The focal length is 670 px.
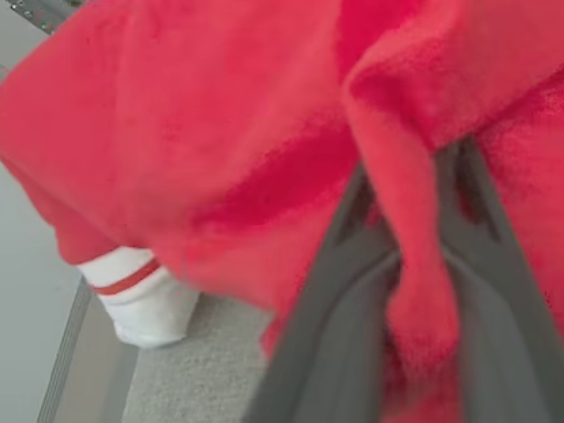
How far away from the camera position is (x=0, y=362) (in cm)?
64.4

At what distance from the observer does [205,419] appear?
0.22 metres

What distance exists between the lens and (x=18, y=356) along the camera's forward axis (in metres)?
0.66

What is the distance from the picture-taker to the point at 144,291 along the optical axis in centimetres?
22.5

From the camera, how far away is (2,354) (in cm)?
64.4
